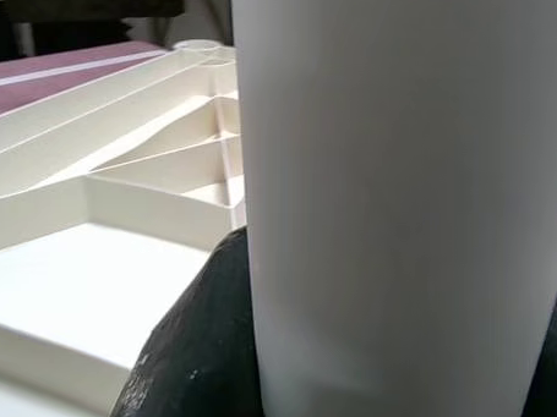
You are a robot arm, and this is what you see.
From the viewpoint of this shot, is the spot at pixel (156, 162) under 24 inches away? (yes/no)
Yes
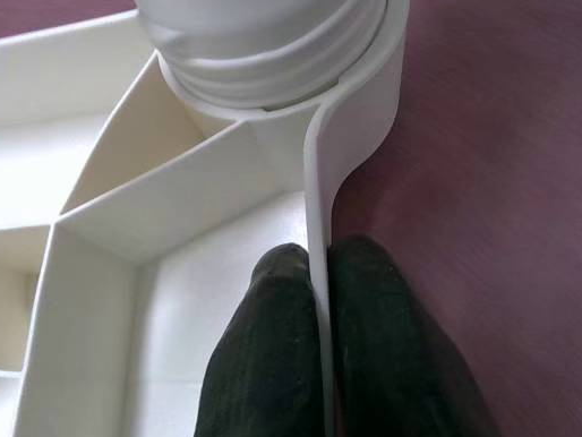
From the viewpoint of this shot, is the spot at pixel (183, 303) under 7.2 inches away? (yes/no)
Yes
